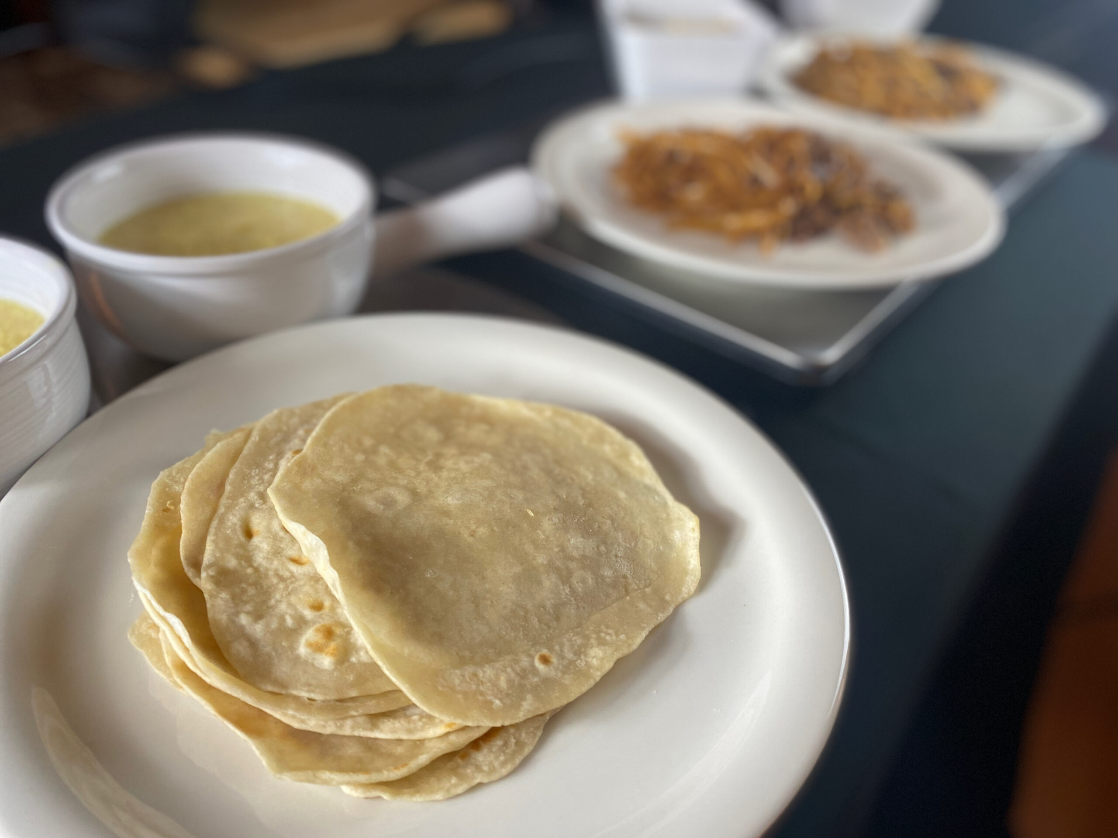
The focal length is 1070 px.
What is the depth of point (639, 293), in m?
0.517
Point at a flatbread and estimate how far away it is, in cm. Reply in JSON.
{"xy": [488, 543], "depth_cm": 34.2}
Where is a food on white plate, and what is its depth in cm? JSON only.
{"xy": [406, 582], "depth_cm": 32.9}
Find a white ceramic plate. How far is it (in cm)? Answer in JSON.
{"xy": [797, 266], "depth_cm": 53.2}
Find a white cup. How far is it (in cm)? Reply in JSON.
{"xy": [260, 276], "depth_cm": 40.2}
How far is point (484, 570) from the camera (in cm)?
33.6
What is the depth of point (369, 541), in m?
0.336
